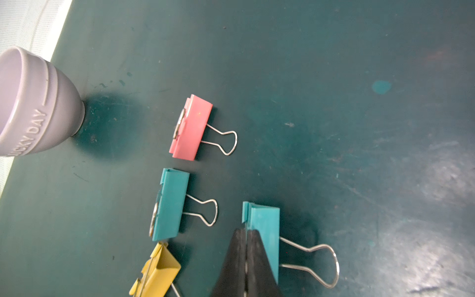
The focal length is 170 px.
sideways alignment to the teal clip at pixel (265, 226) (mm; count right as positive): 13
